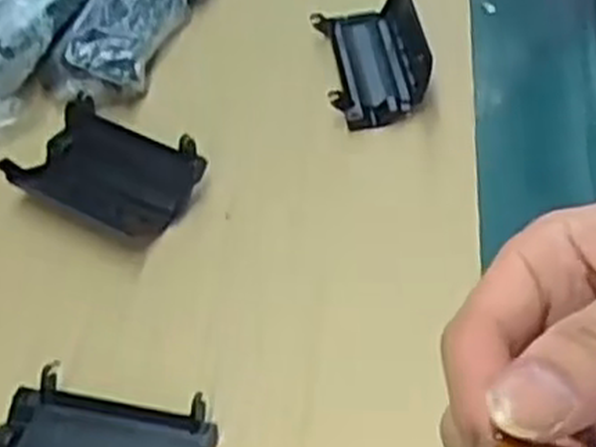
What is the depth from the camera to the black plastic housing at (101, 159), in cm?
37.9
